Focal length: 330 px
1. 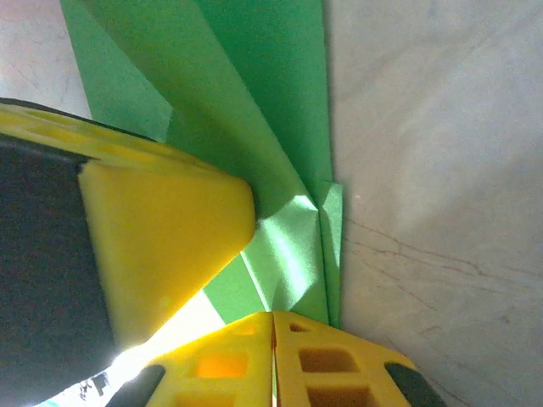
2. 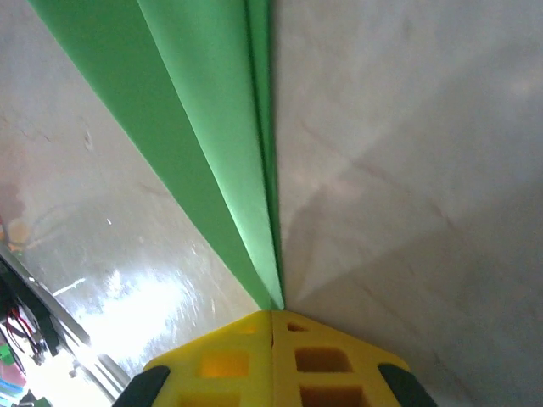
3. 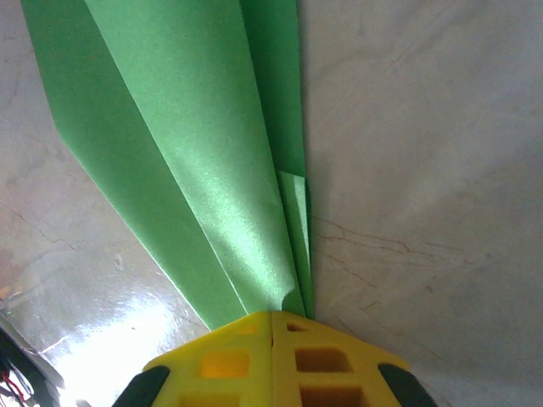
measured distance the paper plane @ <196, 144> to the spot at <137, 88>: 23mm
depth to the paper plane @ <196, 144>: 80mm
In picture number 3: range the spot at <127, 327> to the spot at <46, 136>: 90mm
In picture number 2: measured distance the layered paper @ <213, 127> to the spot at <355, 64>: 36mm
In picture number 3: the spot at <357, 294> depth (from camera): 75mm
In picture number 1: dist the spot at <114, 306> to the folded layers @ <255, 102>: 48mm
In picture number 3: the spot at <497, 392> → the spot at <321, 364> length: 34mm
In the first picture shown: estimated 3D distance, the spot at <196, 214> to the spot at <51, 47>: 119mm
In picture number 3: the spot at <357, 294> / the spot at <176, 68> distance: 65mm
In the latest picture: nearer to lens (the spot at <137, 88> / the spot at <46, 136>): the spot at <137, 88>
